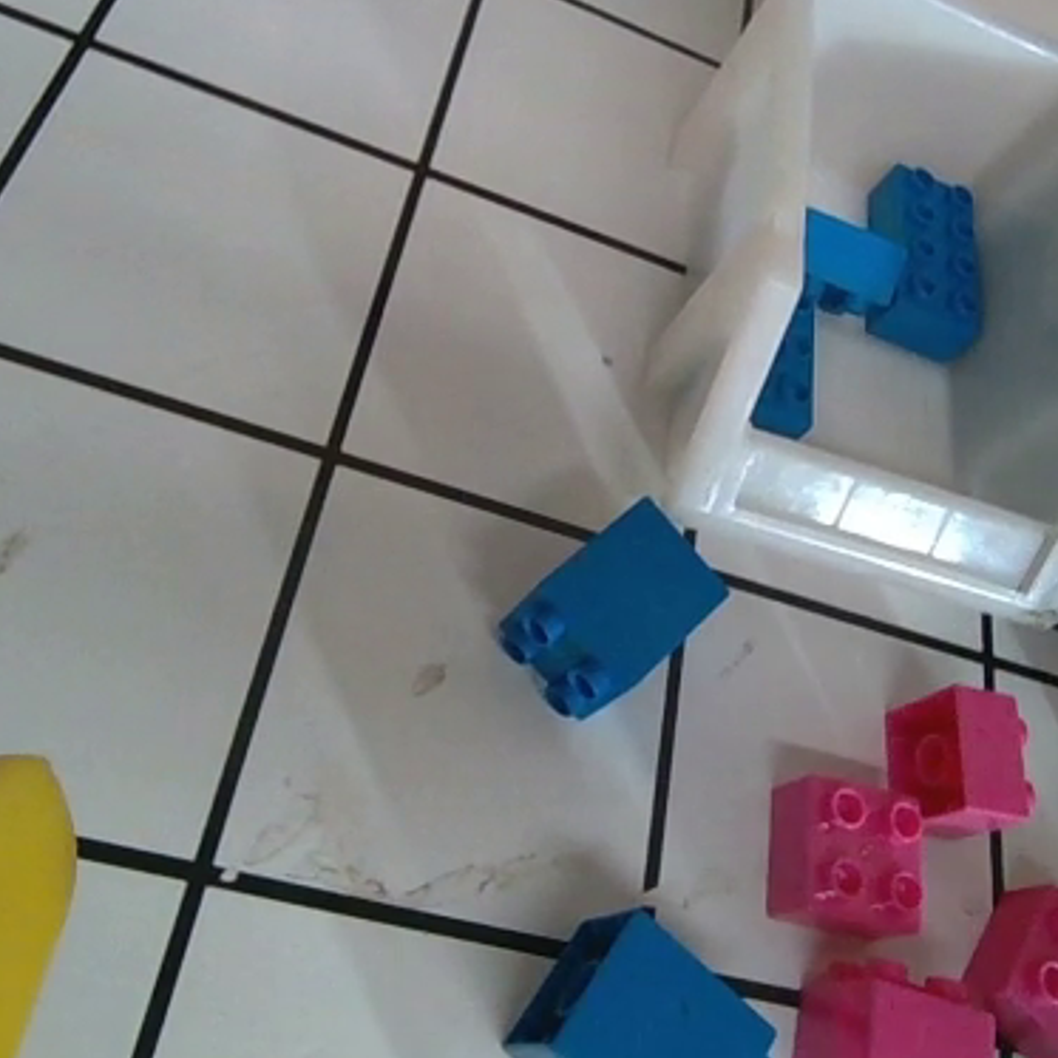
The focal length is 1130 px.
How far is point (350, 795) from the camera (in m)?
0.25
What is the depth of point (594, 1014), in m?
0.21
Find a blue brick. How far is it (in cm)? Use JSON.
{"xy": [914, 211], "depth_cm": 37.7}
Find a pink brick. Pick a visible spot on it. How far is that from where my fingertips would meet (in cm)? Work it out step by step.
Where the fingertips would meet: at (621, 812), depth ≈ 9.4 cm
Pink brick: at (846, 843), depth ≈ 26.5 cm
Forward = object depth - fingertip depth = 26.5 - 9.4 = 17.1 cm
Right of the fingertips ≈ 5.6 cm
Down from the fingertips ≈ 7.0 cm
Distance = sqrt(forward^2 + right^2 + down^2) = sqrt(17.1^2 + 5.6^2 + 7.0^2) = 19.3 cm
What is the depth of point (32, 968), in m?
0.09
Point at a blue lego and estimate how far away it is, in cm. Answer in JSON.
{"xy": [625, 1005], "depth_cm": 21.8}
